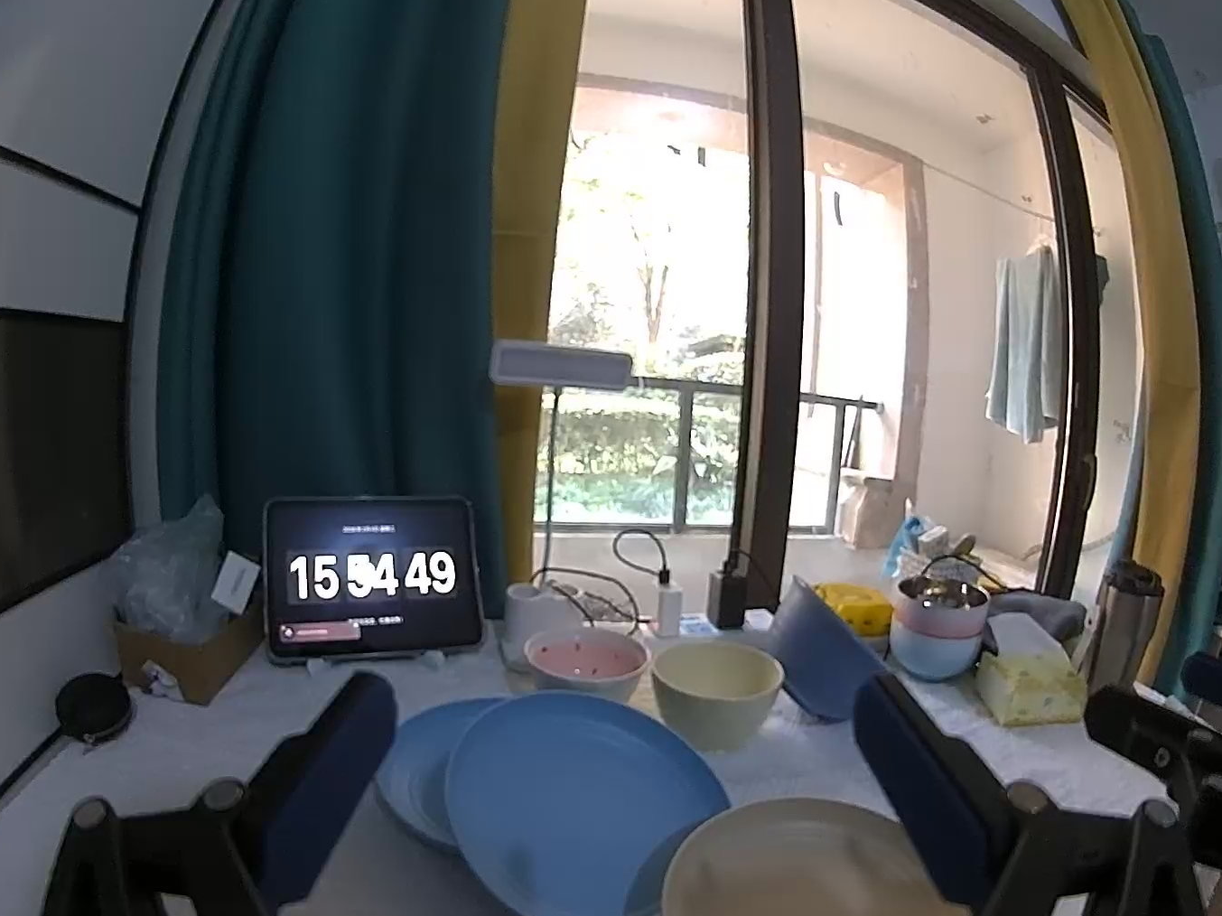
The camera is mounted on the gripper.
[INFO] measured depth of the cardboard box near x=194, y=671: 386 mm
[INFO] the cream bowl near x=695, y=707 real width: 102 mm
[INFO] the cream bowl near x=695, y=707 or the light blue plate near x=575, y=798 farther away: the cream bowl
